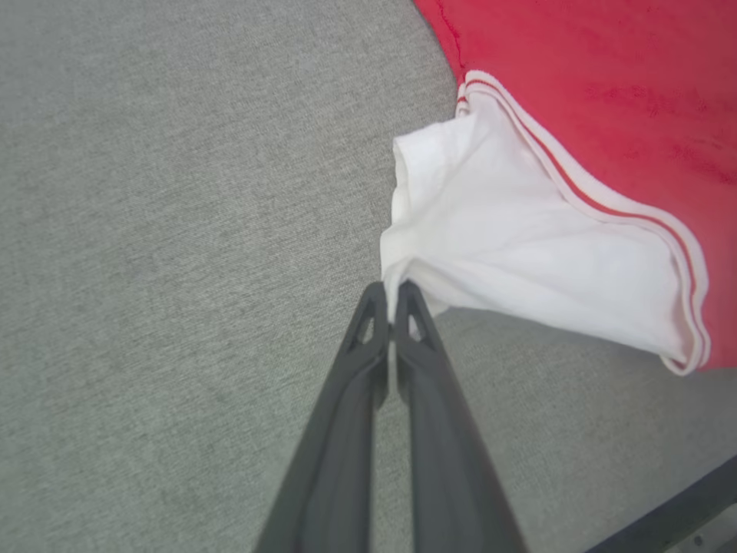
Which is further off, the spot at column 506, row 469 or the spot at column 78, row 265?
[1] the spot at column 506, row 469
[2] the spot at column 78, row 265
2
Camera-to-spot at column 169, row 258 range?
[1] 59 cm
[2] 17 cm
[3] 31 cm
2
What's the camera depth reading for the spot at column 249, row 185?
[1] 17 cm
[2] 28 cm
[3] 45 cm
[4] 73 cm
1
Give me the range from the camera to the spot at column 113, row 510.
[1] 9 cm
[2] 15 cm
2
At what distance from the camera does the spot at column 311, row 190 appear?
[1] 17 cm
[2] 66 cm
[3] 129 cm
[4] 33 cm
1
Tell me the distance from the viewpoint to the spot at column 696, row 160.
[1] 15 cm
[2] 26 cm
[3] 5 cm
[4] 9 cm
1
What is the true 3D distance from the spot at column 113, row 510 to the spot at column 78, row 265?
[1] 10 cm
[2] 16 cm
1
